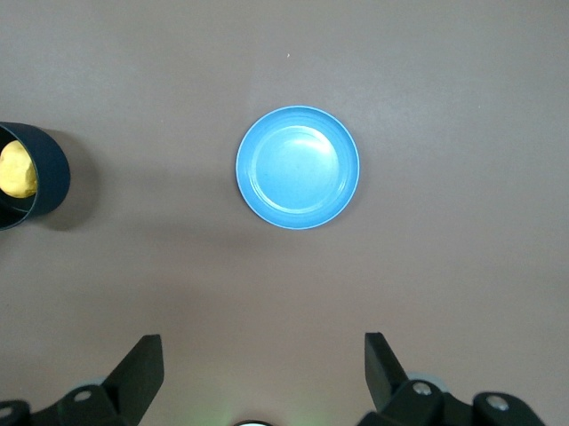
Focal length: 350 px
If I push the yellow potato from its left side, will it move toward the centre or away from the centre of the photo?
Toward the centre
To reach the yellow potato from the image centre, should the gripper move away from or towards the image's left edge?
Towards
